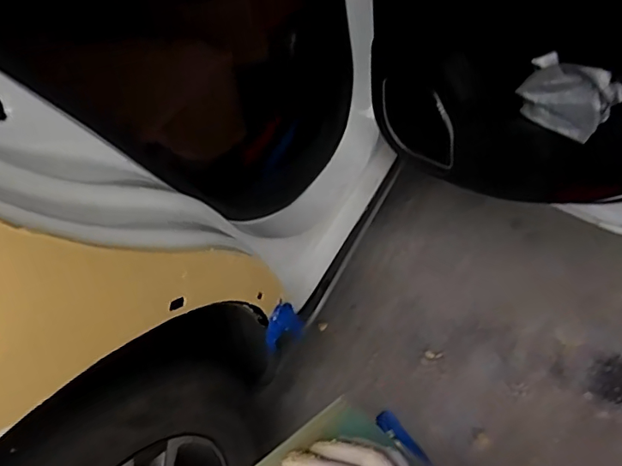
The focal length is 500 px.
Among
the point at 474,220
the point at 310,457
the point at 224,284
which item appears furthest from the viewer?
the point at 474,220

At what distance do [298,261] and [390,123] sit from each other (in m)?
0.313

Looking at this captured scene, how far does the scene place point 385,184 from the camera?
105.2 centimetres

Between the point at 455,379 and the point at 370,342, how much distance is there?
0.201m

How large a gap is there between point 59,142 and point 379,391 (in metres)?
0.828

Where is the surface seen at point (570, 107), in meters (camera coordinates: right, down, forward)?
(0.337, -0.163, 0.633)

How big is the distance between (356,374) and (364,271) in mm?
377

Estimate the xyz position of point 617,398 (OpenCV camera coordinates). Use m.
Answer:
(0.635, 0.344, 1.005)

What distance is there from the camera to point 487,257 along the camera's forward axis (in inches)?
49.66

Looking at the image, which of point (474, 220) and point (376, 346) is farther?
point (474, 220)

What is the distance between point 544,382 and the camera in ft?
3.321

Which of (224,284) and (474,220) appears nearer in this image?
(224,284)

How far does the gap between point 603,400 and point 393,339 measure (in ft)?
1.438

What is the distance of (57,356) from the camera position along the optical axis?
318 millimetres

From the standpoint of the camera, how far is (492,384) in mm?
1041

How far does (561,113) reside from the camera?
651mm

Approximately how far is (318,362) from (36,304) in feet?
2.774

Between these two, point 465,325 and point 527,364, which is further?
point 465,325

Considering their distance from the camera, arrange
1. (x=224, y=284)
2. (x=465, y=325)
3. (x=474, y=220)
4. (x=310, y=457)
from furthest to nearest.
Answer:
(x=474, y=220) > (x=465, y=325) > (x=224, y=284) > (x=310, y=457)

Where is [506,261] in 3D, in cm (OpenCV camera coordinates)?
(49.2, 7.2, 123.2)

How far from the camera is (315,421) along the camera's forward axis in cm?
43.1

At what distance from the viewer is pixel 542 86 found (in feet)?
2.053

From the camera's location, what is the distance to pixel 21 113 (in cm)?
43.9
